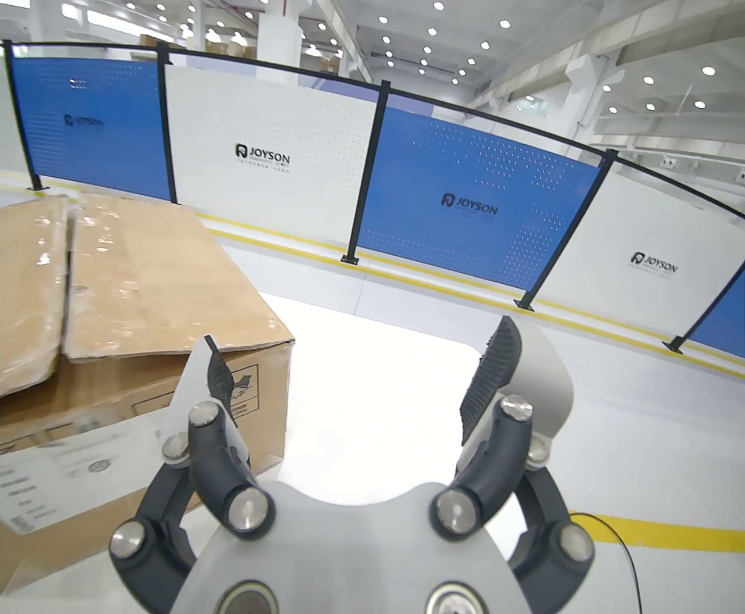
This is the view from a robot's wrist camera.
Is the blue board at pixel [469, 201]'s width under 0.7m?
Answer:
No
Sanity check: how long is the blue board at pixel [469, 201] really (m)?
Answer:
1.42m
